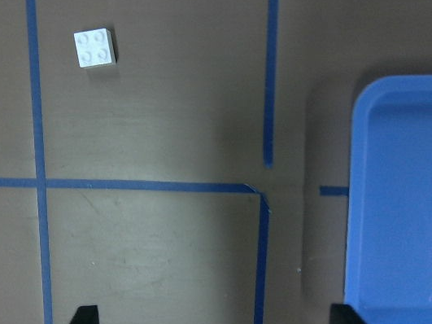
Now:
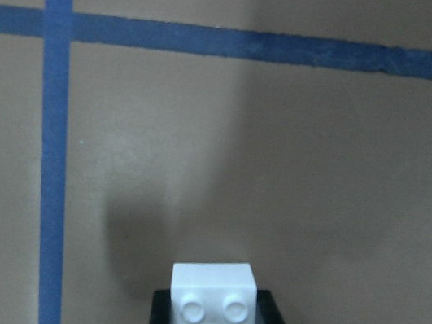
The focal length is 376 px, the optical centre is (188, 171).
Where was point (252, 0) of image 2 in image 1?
out of view
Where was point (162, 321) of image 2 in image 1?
on the gripper
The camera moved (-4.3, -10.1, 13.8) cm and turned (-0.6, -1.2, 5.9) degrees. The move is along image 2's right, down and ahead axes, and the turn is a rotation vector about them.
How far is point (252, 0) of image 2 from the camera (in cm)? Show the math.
Same point in image 1: out of view, so can't triangulate
Depth ≈ 15.1 cm
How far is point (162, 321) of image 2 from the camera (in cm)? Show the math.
Same point in image 1: it moves with the camera, so can't triangulate
Depth ≈ 13.0 cm
